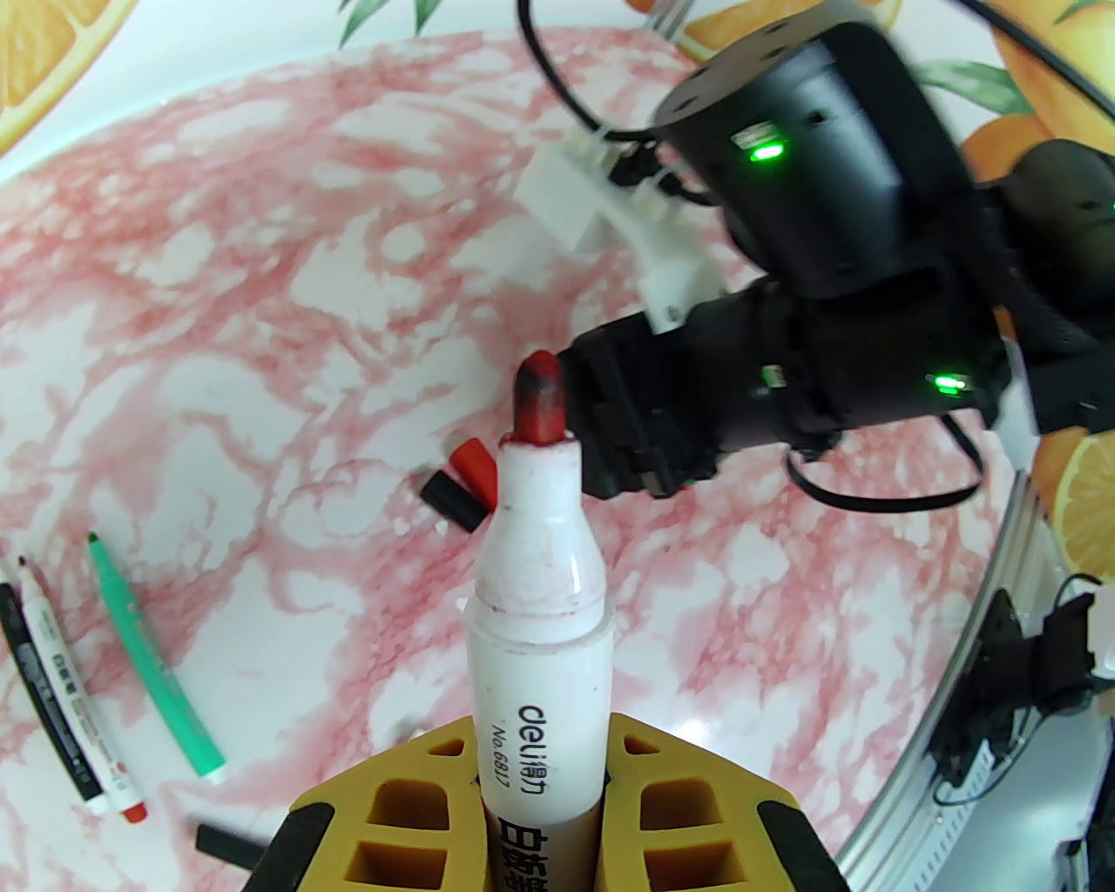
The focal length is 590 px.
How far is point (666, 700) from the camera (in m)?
0.27
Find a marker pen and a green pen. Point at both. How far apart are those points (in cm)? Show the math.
Marker pen: pixel (540, 624), depth ~ 5.2 cm
Green pen: pixel (164, 689), depth ~ 18.6 cm
Difference across the image ~ 17.5 cm
Depth difference = 18.6 - 5.2 = 13.4 cm
Total distance = sqrt(difference across the image**2 + depth difference**2) = sqrt(17.5**2 + 13.4**2) = 22.0 cm
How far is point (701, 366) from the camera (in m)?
0.19
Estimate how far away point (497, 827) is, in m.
0.06
